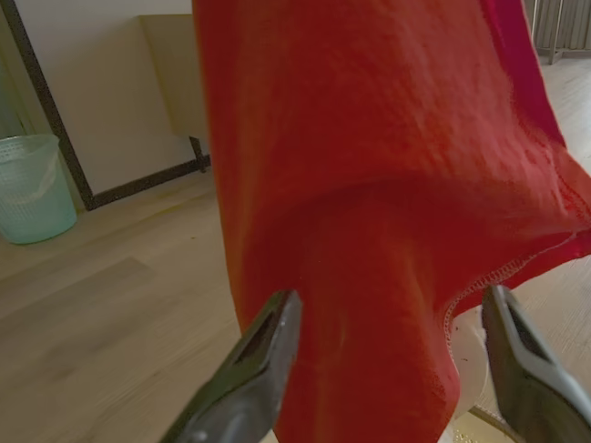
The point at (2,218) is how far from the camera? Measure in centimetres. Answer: about 143.3 centimetres
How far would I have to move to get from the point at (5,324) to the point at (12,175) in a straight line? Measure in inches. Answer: about 18.5 inches
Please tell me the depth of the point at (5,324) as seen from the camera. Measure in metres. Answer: about 1.082 metres
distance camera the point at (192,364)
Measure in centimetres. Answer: about 83.5 centimetres
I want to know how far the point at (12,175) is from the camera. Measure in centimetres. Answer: about 136.9 centimetres
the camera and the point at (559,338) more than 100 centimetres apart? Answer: no
